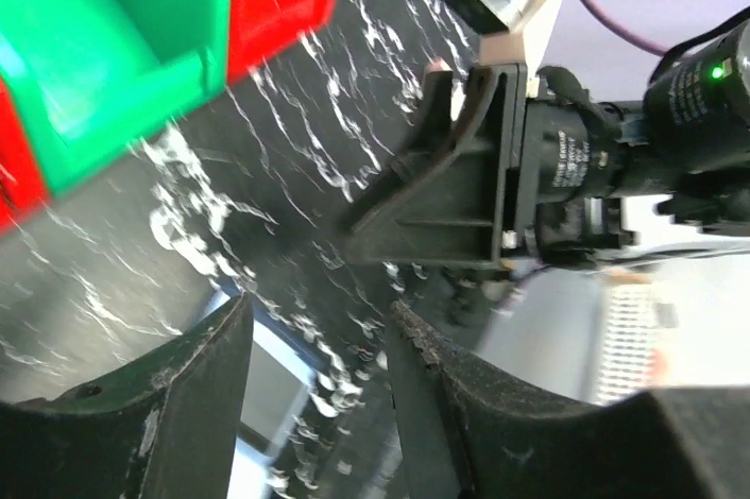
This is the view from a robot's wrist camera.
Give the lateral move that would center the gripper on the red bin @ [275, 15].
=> Left by 2.7 cm
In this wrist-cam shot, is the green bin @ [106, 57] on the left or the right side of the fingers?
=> Left
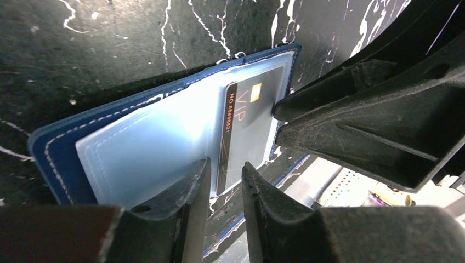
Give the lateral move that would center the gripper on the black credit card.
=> Right by 1.7 cm
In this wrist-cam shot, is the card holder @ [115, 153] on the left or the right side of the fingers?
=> Left
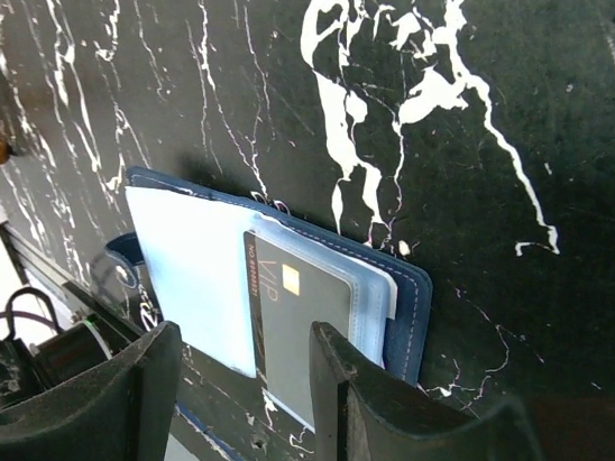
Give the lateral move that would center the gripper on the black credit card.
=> Right by 2.0 cm
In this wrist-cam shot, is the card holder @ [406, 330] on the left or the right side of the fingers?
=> Right
